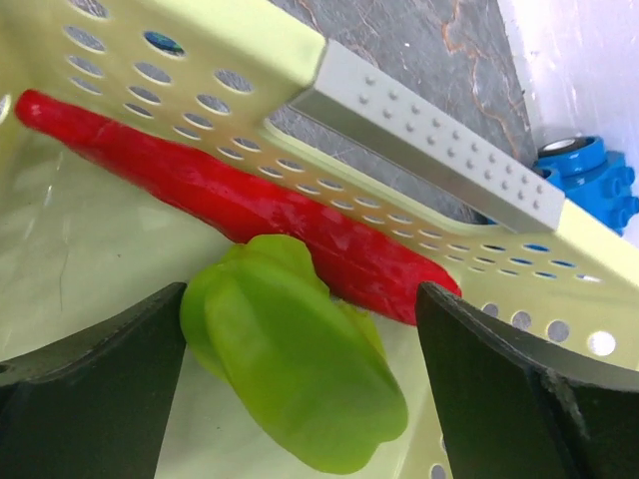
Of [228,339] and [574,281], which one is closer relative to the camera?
[228,339]

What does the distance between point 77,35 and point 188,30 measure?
29 millimetres

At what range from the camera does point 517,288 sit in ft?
0.584

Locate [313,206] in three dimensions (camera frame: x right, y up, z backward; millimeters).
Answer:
(-2, 12, -152)

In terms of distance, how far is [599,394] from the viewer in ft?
0.193

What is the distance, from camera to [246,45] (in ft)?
0.245

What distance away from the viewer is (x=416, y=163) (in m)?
0.100

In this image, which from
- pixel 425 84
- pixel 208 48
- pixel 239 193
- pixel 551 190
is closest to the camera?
pixel 208 48

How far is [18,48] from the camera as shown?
9.2 cm

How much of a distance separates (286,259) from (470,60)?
14.5 cm

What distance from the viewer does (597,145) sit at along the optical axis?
0.723ft

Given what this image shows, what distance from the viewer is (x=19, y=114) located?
107mm

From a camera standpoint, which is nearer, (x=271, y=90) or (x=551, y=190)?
(x=271, y=90)

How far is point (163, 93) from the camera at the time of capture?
100 mm

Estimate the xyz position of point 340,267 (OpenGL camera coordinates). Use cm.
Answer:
(0.8, -1.0, -15.7)

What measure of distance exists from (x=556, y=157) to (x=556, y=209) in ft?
0.417

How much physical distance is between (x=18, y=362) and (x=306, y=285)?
0.071 metres

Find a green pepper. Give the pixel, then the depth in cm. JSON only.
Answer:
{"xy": [295, 369], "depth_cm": 12.1}
